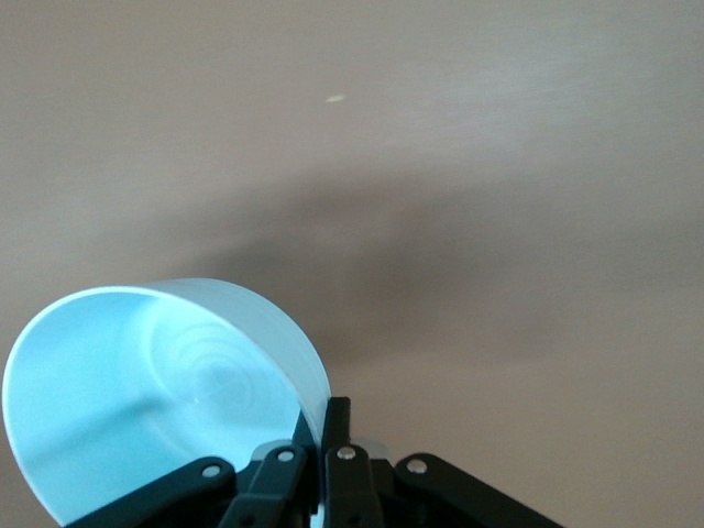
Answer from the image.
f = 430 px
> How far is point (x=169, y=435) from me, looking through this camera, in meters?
0.187 meters
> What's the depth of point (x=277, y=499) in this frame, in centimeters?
9.2 centimeters
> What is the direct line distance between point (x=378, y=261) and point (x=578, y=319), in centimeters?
13.6 centimeters
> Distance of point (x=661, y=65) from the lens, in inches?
9.3 inches
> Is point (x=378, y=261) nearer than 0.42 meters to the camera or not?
Yep
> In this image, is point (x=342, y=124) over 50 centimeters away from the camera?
Nope
